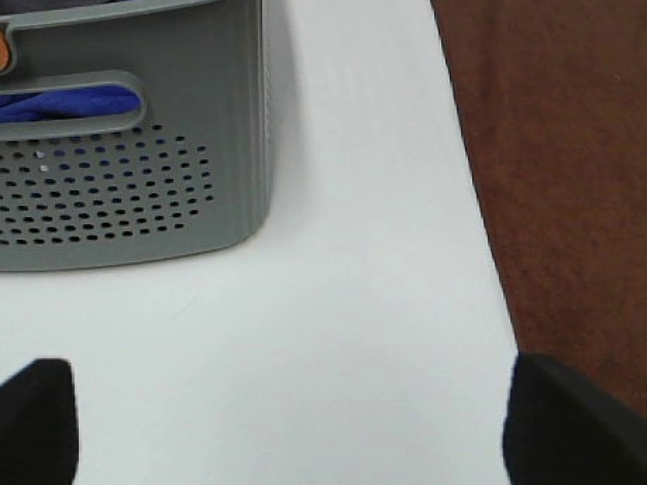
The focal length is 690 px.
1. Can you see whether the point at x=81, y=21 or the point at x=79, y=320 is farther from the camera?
point at x=79, y=320
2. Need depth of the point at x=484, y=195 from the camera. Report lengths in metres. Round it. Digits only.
0.49
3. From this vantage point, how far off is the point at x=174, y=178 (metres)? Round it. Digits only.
0.39
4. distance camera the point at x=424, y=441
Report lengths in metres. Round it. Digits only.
0.38
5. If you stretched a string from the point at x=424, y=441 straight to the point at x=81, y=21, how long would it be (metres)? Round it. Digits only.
0.27
